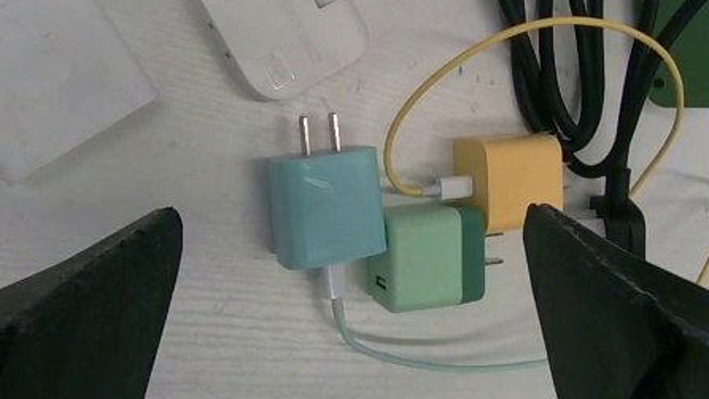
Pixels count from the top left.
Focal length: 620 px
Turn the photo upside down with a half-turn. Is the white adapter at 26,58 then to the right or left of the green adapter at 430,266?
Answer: Right.
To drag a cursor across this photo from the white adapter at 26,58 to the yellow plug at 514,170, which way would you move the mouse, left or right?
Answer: Right.
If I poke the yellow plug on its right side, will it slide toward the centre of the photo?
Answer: Yes.
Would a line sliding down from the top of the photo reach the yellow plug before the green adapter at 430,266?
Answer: Yes.
